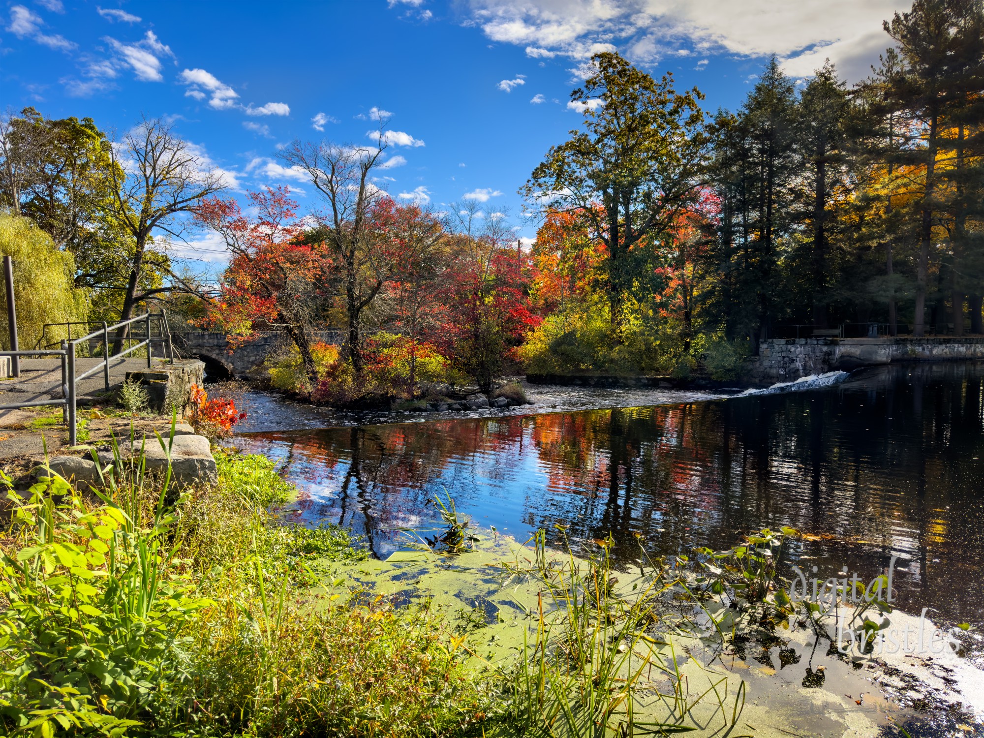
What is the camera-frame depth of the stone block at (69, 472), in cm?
379.9
